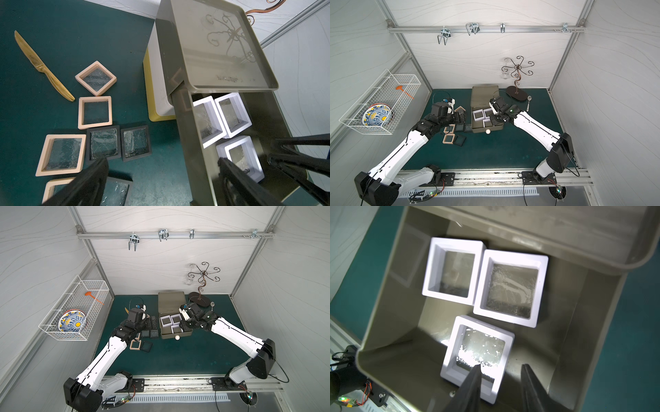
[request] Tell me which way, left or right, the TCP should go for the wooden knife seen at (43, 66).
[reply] left
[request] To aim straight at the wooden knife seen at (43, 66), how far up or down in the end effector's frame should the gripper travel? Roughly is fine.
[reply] up: 33 millimeters
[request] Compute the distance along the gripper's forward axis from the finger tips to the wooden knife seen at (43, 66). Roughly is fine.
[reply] ~220 millimeters
